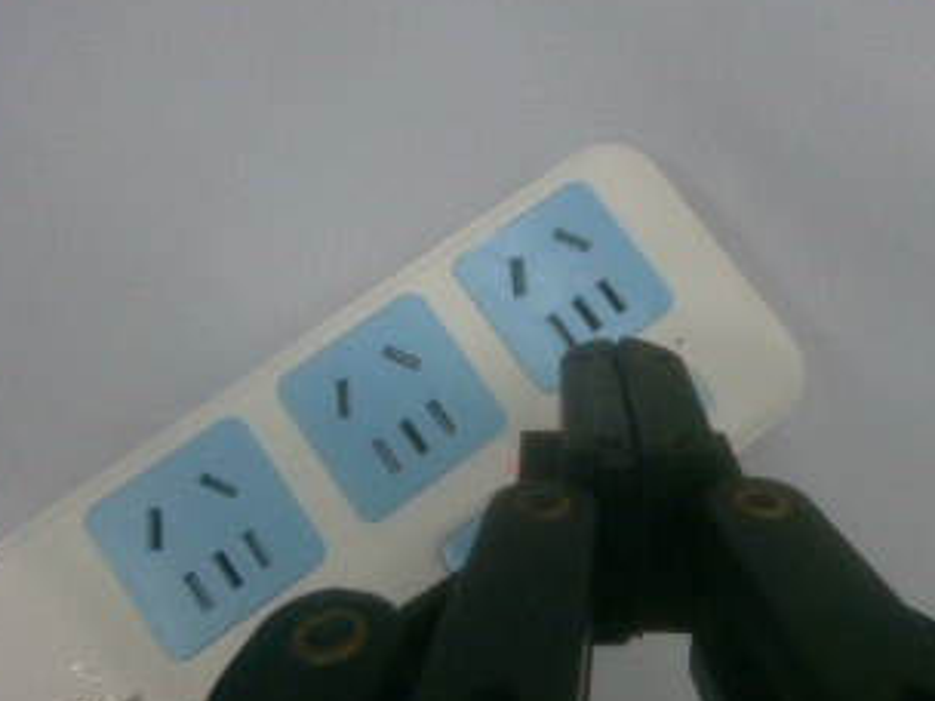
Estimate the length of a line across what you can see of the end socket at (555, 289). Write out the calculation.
Actual size ~ 3.4 cm
Edges: (496, 333), (628, 237)
Apparent size = sqrt((628 - 496)**2 + (333 - 237)**2) = 163 px
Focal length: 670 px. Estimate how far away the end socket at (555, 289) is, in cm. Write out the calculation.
Depth = focal length * actual size / apparent size = 670 * 3.4 / 163 = 14.0 cm
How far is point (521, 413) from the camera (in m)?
0.133
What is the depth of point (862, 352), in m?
0.170
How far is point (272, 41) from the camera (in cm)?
17.6
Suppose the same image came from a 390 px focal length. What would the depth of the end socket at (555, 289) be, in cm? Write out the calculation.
Depth = focal length * actual size / apparent size = 390 * 3.4 / 163 = 8.1 cm
